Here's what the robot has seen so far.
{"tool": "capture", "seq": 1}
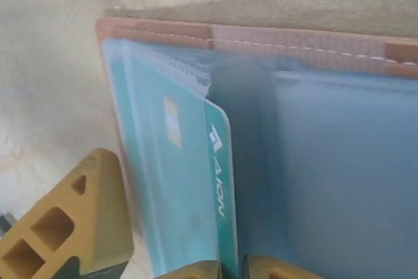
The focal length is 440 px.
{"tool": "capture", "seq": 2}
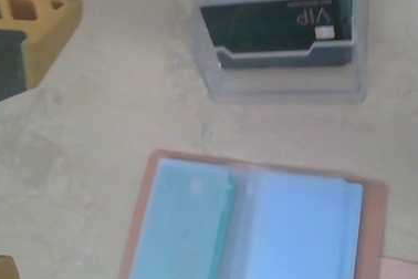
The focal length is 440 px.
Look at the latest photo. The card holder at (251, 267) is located 17.2 centimeters from the end effector's fingertips.
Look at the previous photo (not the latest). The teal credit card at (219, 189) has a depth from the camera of 9.4 centimeters.
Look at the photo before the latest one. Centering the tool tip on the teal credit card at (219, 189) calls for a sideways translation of 0.3 centimeters left.
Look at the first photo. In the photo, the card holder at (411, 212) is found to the right of the gripper.
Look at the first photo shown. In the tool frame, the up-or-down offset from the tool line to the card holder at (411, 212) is 2.3 centimeters up.
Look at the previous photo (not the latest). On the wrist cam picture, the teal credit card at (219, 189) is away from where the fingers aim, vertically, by 1.7 centimeters up.
